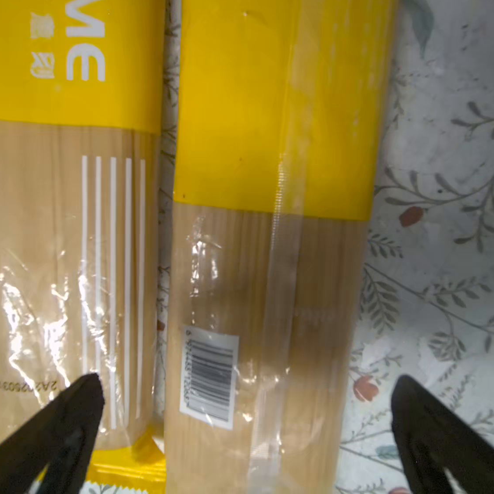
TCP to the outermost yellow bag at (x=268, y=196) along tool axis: 4 centimetres
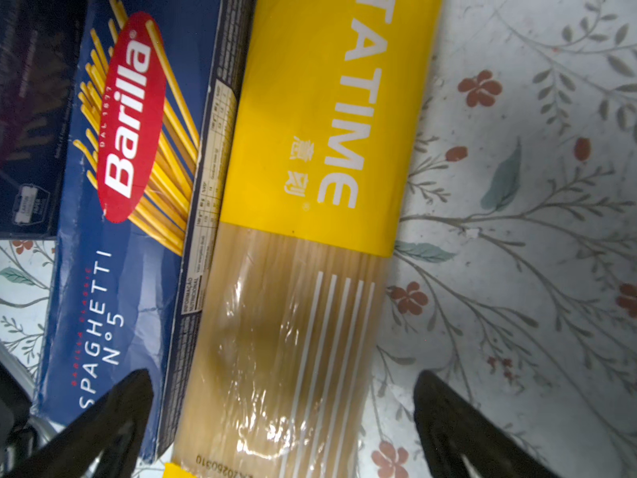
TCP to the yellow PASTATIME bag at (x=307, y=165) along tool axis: 5 centimetres
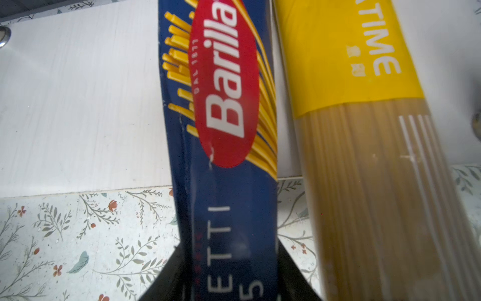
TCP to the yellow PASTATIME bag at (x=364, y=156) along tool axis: 2 centimetres
